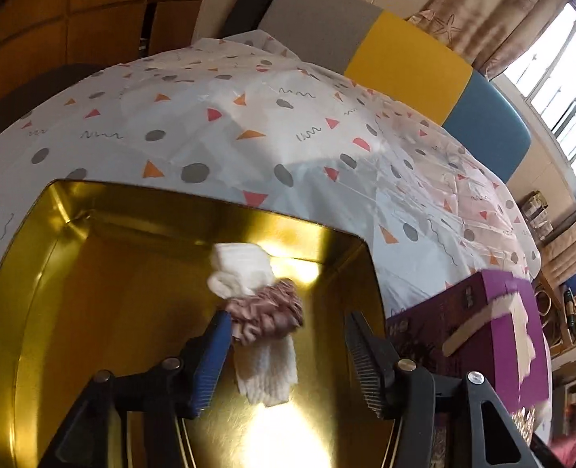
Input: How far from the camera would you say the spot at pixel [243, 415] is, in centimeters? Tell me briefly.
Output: Its depth is about 13.4 centimeters.
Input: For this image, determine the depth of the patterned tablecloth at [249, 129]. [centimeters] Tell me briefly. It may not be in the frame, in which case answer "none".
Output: About 31.3 centimeters.
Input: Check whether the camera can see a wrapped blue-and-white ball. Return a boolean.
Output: false
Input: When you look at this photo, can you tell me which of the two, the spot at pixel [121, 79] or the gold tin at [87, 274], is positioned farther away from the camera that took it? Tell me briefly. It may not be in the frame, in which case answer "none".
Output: It's the spot at pixel [121, 79].
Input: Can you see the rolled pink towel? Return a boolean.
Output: false
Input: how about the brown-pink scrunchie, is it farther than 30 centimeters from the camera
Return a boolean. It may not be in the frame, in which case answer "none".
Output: false
